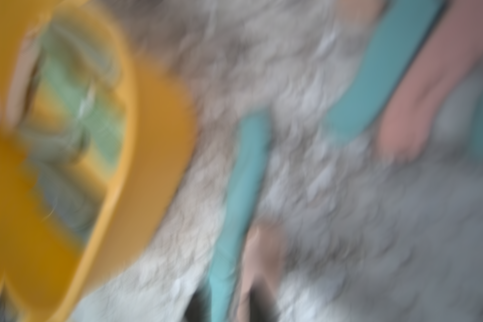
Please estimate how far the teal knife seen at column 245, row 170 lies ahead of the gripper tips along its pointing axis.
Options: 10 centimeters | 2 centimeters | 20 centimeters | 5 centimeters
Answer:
5 centimeters
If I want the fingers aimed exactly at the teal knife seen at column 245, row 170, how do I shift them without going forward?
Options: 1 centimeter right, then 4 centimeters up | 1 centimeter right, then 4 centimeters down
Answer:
1 centimeter right, then 4 centimeters up
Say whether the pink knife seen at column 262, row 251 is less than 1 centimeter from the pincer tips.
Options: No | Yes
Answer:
No
